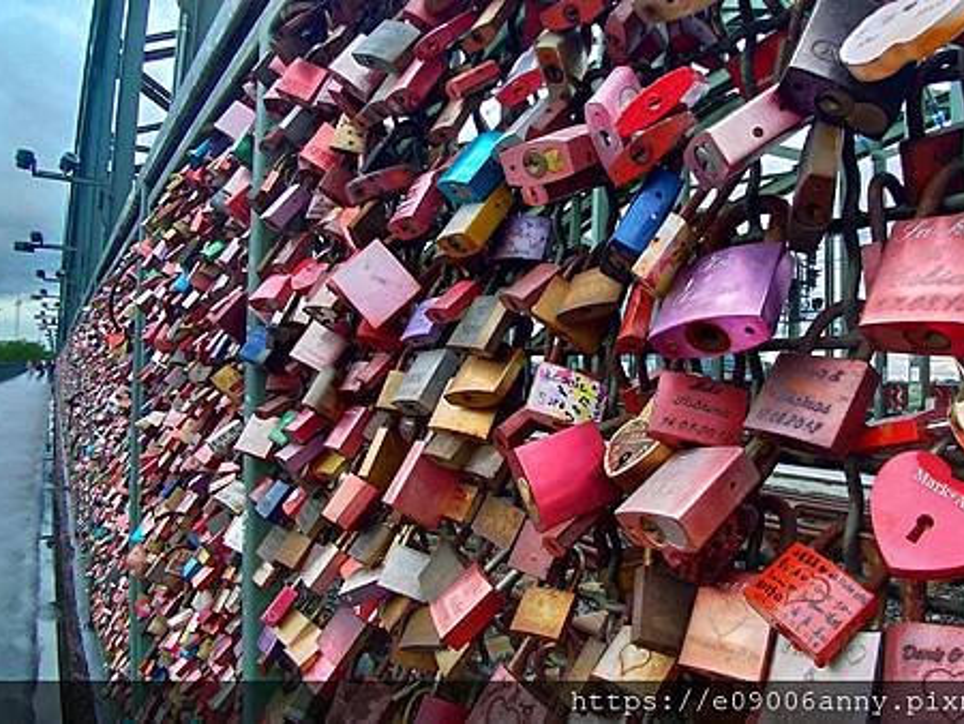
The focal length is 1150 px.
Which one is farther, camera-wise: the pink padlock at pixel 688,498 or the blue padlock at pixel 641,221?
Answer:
the blue padlock
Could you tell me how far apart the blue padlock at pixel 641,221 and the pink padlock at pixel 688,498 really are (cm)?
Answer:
13.1 cm
